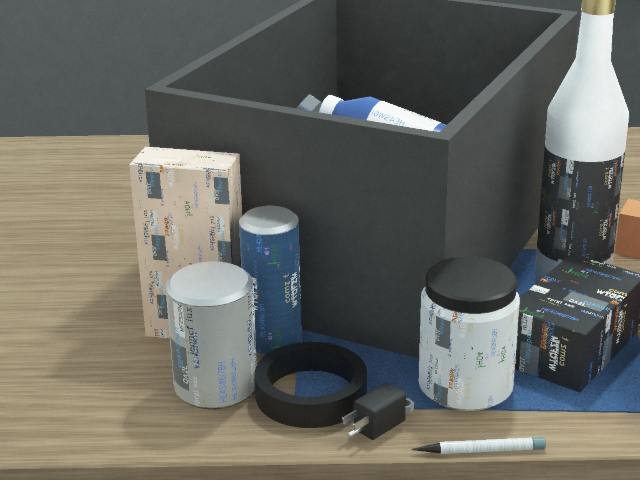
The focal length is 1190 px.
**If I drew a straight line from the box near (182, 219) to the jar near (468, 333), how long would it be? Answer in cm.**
27.9

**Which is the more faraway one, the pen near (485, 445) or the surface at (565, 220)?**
surface at (565, 220)

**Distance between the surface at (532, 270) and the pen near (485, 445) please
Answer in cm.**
31.7

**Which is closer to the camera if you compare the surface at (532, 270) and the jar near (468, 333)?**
jar near (468, 333)

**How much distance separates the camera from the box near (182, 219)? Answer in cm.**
107.1

